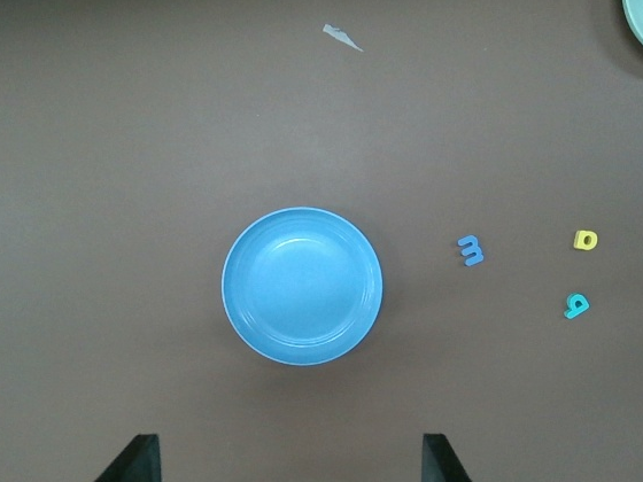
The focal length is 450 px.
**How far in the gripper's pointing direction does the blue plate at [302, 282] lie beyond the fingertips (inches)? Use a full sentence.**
In the pointing direction, the distance still to close between the jaws and the blue plate at [302, 282] is 15.9 inches.

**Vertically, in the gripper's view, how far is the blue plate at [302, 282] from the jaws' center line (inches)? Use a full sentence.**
The up/down move of the end effector in its own frame that lines it up with the blue plate at [302, 282] is 0.7 inches up.

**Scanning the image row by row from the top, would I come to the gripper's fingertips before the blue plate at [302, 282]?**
No.

